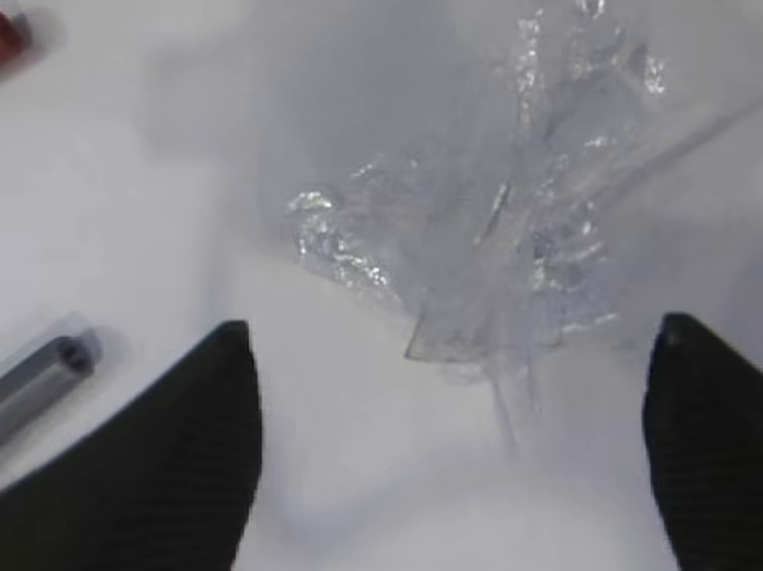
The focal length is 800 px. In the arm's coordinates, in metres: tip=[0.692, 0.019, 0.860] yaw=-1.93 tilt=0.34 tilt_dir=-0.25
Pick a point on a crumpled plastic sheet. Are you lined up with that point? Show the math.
Crumpled plastic sheet: pixel (501, 220)
Spot straight below the gripper: (453, 260)
Offset right in the picture ≈ 0.010 m
Offset up in the picture ≈ 0.009 m
Picture right, in the arm's axes = (cos(yaw), sin(yaw)) = (cos(-1.93), sin(-1.93)) = (-0.352, -0.936)
Picture up, in the arm's axes = (-sin(yaw), cos(yaw)) = (0.936, -0.352)
Move = offset right * picture right + offset up * picture up = 0.010 * (-0.352, -0.936) + 0.009 * (0.936, -0.352) = (0.005, -0.013) m
Goal = tip + move = (0.692, 0.019) + (0.005, -0.013) = (0.697, 0.006) m
Length of the move = sqrt(0.005^2 + (-0.013)^2) = 0.014 m
Lined up (within 0.02 m)? 0.014 < 0.02, so yes
